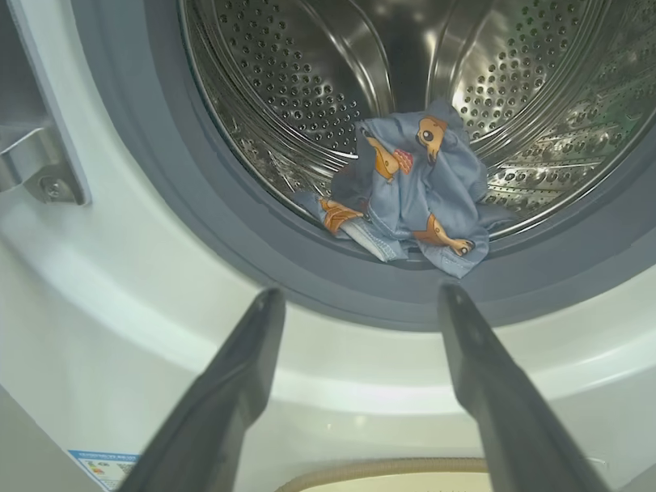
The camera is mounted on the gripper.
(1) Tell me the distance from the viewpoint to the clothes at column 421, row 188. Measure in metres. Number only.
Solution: 0.272
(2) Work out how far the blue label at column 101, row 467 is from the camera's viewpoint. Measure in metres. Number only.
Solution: 0.386
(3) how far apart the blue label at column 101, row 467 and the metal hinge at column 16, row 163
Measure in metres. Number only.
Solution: 0.330
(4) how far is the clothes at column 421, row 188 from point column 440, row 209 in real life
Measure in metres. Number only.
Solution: 0.021
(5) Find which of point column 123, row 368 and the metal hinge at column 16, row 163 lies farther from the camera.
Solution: point column 123, row 368
